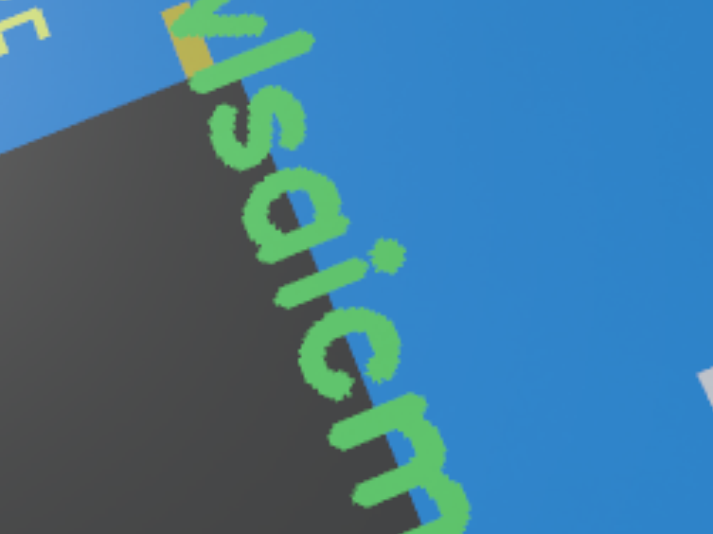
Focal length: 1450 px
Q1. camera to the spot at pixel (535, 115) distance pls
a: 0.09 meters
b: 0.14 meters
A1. b

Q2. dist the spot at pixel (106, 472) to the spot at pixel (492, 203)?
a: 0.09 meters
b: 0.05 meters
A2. b

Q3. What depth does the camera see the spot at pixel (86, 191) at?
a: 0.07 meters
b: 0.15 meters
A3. b

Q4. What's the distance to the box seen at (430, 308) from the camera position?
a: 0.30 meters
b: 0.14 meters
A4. b

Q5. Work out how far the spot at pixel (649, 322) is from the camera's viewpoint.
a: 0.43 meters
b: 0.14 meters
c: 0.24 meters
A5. b

